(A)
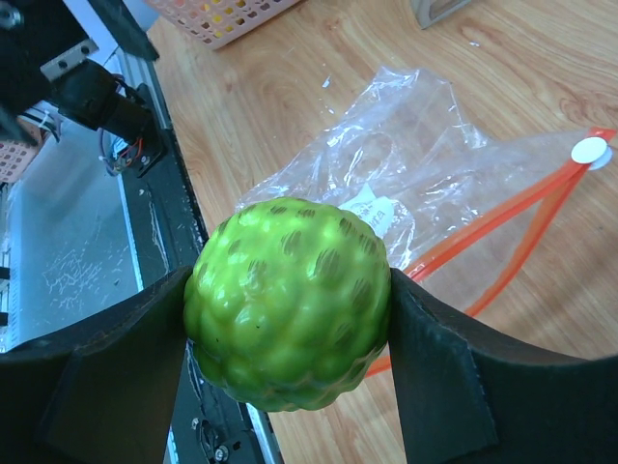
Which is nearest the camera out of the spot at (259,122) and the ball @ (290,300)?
the ball @ (290,300)
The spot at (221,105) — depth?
approx. 53.7cm
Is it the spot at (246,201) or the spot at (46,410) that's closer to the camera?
the spot at (46,410)
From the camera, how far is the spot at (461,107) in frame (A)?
approx. 30.5cm
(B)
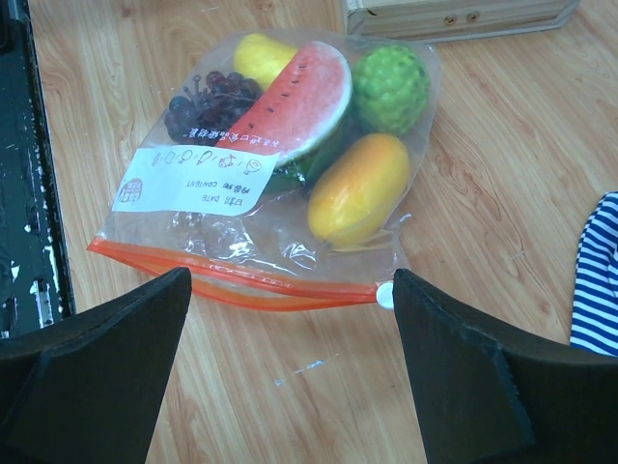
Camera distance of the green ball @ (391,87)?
approx. 30.6cm
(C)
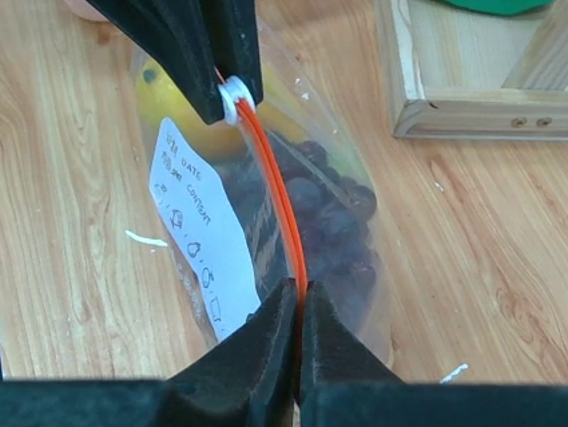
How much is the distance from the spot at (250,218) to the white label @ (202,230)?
approx. 3.1cm
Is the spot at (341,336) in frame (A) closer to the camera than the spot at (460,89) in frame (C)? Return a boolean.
true
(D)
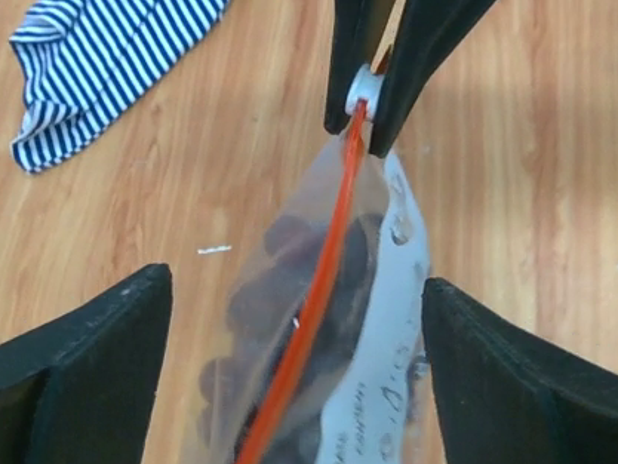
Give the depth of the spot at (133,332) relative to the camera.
approx. 11.4cm
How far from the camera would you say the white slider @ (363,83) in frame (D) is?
approx. 16.3cm
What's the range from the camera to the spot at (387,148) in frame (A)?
approx. 35.4cm
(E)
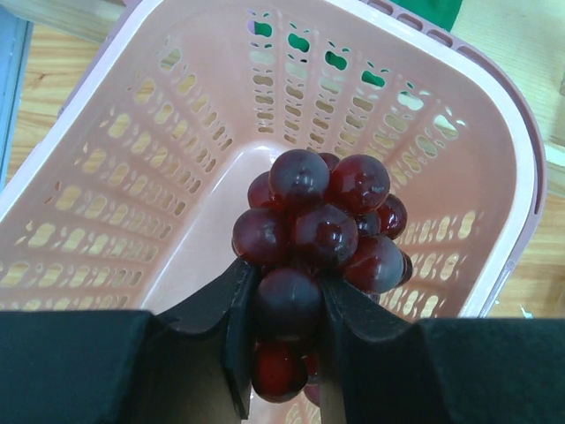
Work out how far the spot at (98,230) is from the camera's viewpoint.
approx. 20.4cm
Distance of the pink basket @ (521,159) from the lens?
approx. 13.8cm
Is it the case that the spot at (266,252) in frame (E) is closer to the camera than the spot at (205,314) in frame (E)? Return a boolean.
false
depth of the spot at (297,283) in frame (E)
approx. 10.4cm
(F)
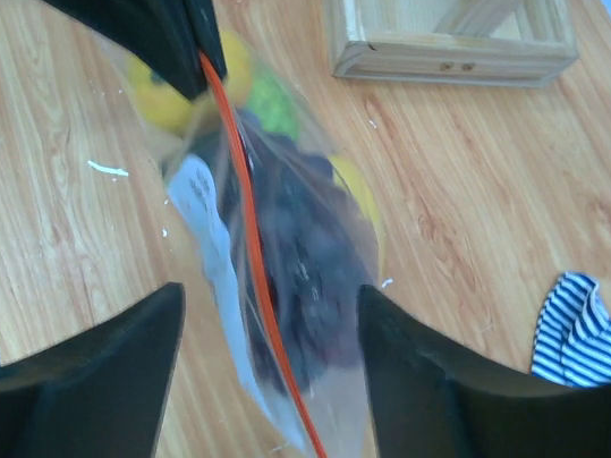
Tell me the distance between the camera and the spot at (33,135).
approx. 35.1cm
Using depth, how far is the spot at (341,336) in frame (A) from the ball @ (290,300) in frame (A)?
approx. 1.8cm
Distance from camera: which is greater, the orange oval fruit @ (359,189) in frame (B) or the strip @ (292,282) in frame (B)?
the orange oval fruit
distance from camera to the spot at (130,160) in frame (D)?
approx. 46.9cm
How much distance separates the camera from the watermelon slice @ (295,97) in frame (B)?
approx. 29.1cm
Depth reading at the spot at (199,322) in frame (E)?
approx. 7.1cm
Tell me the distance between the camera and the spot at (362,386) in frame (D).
approx. 19.7cm
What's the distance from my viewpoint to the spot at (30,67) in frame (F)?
approx. 36.6cm
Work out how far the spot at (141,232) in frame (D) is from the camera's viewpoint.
approx. 44.8cm
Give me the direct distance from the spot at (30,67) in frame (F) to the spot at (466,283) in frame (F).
approx. 42.6cm
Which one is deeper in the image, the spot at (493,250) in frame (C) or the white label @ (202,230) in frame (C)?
the spot at (493,250) in frame (C)
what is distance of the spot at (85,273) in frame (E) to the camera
approx. 21.4cm
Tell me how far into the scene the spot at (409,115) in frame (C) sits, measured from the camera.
approx. 42.8cm
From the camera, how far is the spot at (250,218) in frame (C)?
approx. 19.9cm
